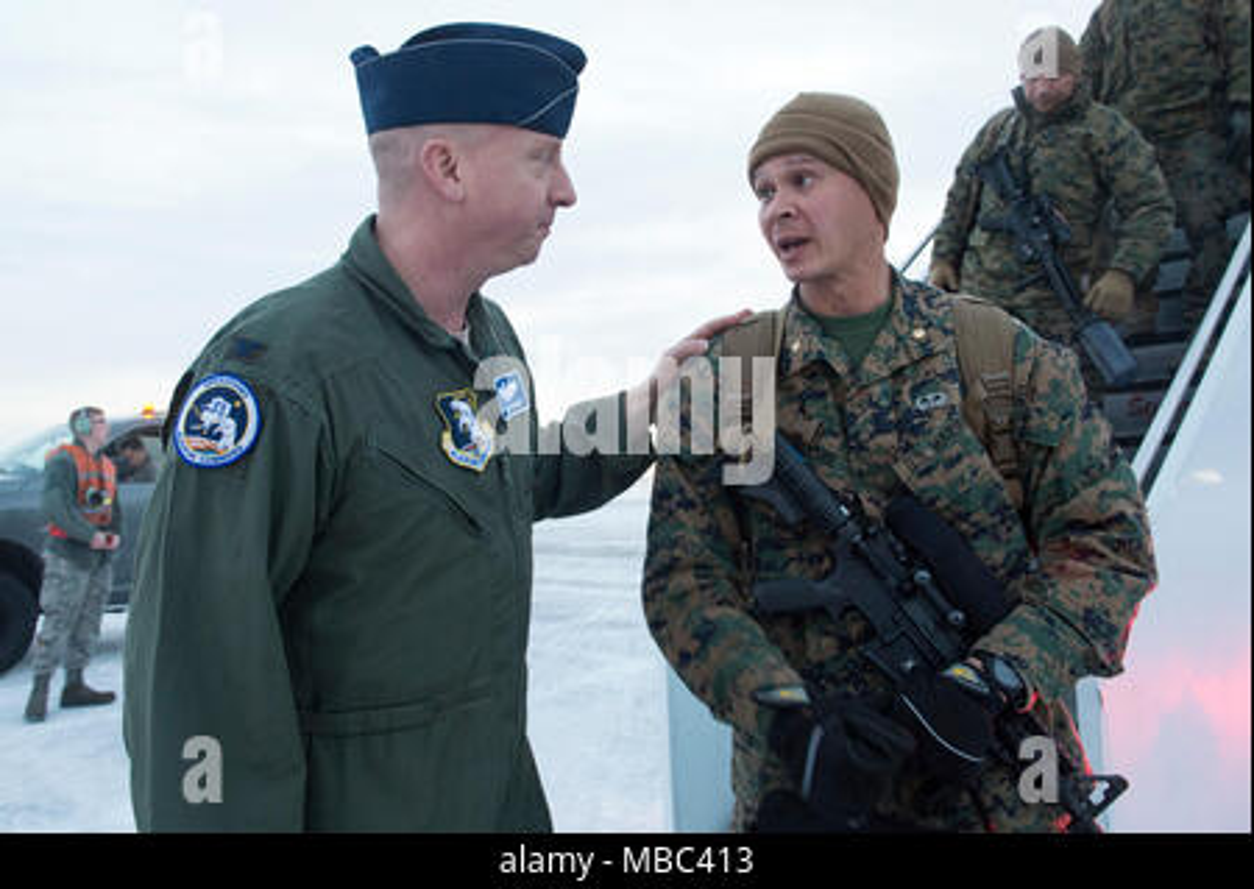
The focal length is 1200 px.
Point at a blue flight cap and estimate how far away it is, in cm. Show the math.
Location: (472, 79)
Edge pixels: (358, 82), (578, 76)
Apparent span = √((578 - 358)² + (82 - 76)²) = 220 px
Real span ≈ 28.4 cm
Distance from the camera = focal length × real span / apparent span = 1200 × 28.4 / 220 = 154.9 cm
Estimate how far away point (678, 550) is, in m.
1.670
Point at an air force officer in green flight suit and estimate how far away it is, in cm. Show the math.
Location: (377, 489)
Edge pixels: (277, 829), (505, 26)
Apparent span = √((505 - 277)² + (829 - 26)²) = 835 px
Real span ≈ 99.2 cm
Distance from the camera = focal length × real span / apparent span = 1200 × 99.2 / 835 = 142.6 cm
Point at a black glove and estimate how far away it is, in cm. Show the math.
Location: (842, 756)
Edge pixels: (778, 712), (887, 792)
Apparent span = √((887 - 778)² + (792 - 712)²) = 135 px
Real span ≈ 15.9 cm
Distance from the camera = focal length × real span / apparent span = 1200 × 15.9 / 135 = 141.3 cm
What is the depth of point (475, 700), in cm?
148.8
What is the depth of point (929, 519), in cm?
161.8
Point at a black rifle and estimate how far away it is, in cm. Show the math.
Location: (909, 603)
Edge pixels: (776, 433), (1110, 804)
Apparent span = √((1110 - 776)² + (804 - 433)²) = 499 px
Real span ≈ 67.4 cm
Distance from the camera = focal length × real span / apparent span = 1200 × 67.4 / 499 = 162.1 cm
